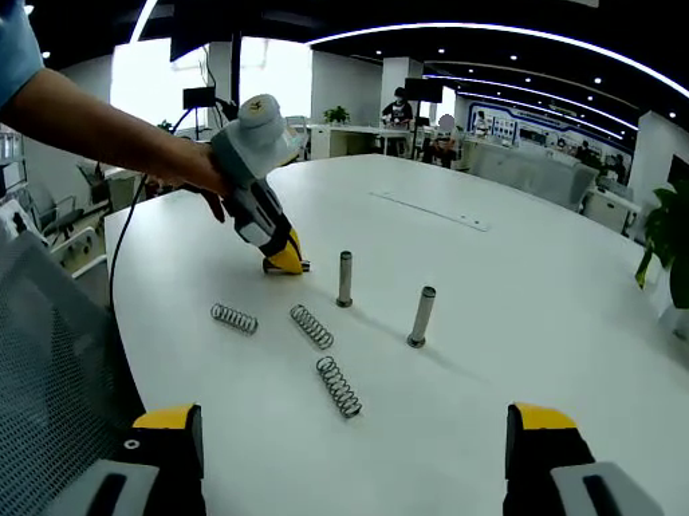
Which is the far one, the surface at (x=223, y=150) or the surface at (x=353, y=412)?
the surface at (x=223, y=150)
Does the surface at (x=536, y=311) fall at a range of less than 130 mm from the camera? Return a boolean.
false
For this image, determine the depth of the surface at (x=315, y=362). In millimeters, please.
about 223 mm
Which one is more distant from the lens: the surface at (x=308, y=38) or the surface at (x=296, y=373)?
the surface at (x=308, y=38)
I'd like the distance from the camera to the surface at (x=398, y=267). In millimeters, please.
about 363 mm
